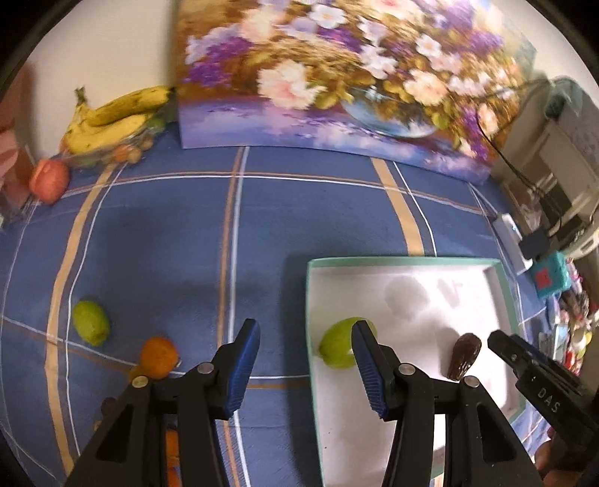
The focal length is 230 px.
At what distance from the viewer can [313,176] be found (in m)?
0.281

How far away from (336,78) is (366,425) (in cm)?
39.1

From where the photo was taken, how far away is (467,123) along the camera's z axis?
26.6 cm

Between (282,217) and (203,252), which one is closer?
(203,252)

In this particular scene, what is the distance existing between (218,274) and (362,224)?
0.166 meters

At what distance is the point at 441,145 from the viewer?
307 mm

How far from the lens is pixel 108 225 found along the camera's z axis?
8.01 inches

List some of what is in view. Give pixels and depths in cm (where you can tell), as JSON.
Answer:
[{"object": "red apple", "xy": [49, 179]}, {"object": "green fruit", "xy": [338, 348], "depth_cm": 16.1}, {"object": "brown scaly fruit", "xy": [464, 356], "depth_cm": 18.2}]

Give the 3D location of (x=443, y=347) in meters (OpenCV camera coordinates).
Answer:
(0.155, 0.092, 0.207)

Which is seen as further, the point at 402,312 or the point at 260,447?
the point at 402,312

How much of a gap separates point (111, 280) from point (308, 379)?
22.1cm

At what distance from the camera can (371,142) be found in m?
0.306

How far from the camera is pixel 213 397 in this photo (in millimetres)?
63

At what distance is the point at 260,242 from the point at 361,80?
254 millimetres

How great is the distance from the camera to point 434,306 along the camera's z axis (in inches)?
8.93

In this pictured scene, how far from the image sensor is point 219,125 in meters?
0.261

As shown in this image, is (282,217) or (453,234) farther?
(453,234)

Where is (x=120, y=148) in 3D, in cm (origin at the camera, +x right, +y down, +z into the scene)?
(-27.1, -17.1, 22.7)
